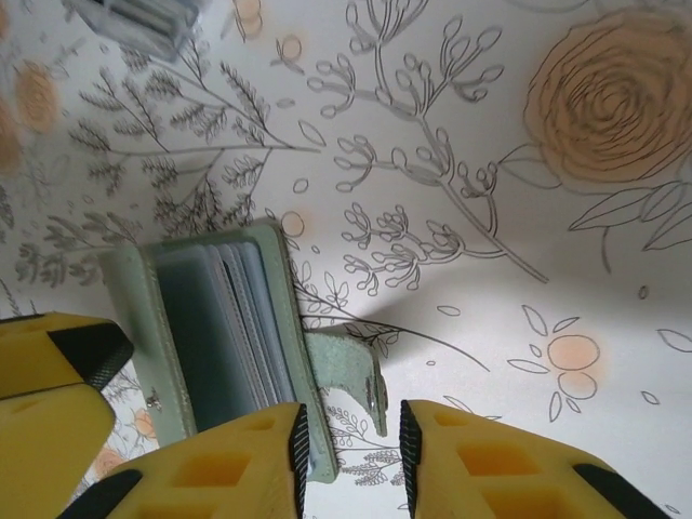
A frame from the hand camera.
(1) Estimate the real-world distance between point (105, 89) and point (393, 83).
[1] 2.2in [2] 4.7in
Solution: [2]
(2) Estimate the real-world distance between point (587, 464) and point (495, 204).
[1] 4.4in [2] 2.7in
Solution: [2]
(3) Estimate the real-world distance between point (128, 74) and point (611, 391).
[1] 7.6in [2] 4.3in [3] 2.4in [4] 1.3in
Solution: [1]
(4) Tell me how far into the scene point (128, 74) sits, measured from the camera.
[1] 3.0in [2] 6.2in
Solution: [2]
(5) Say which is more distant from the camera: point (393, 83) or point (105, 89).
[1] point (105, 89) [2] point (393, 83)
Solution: [1]
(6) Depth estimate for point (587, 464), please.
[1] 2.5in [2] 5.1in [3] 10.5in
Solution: [1]
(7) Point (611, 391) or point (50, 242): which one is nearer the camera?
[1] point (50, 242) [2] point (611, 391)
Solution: [2]
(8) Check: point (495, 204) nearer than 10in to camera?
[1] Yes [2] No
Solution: [1]
